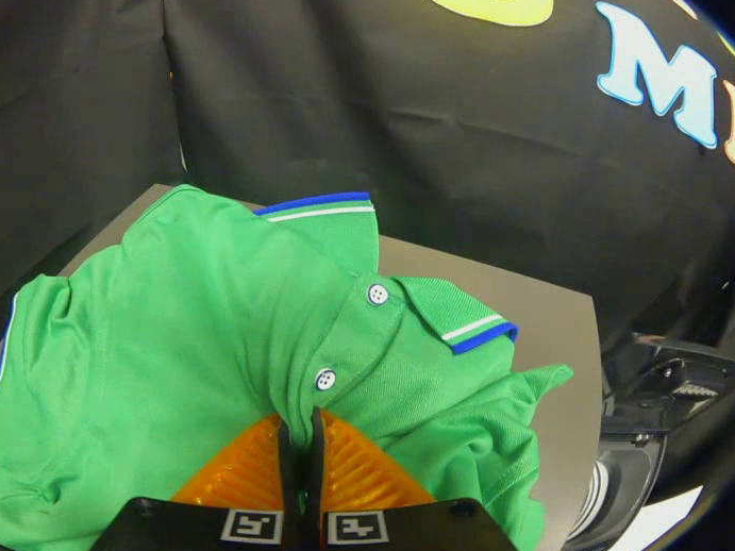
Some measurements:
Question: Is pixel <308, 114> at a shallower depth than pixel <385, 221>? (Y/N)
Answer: Y

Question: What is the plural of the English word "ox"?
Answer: Oxen

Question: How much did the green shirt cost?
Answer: I can't tell the shirt's price from the photo.

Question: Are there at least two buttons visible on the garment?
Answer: Yes, two white buttons can be seen on it.

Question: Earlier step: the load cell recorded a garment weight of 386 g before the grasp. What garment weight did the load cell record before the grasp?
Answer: 386 g

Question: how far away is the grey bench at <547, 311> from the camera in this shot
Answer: 0.212m or so.

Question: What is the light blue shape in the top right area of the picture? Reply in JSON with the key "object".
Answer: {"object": "letter M"}

